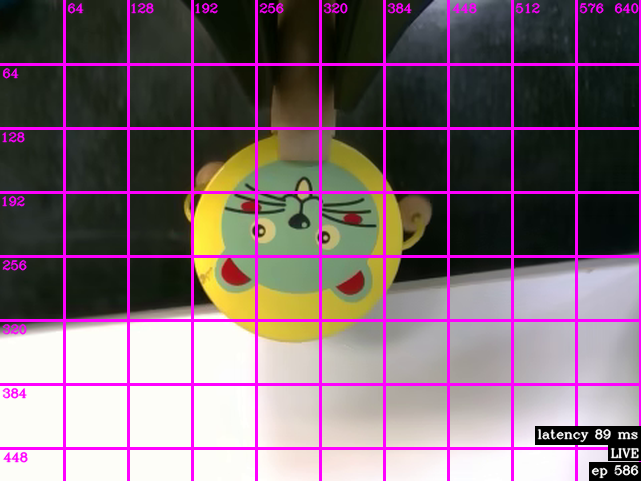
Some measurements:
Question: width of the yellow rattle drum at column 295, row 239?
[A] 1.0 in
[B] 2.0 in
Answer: B

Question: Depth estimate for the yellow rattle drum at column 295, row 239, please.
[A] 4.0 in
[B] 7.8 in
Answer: A

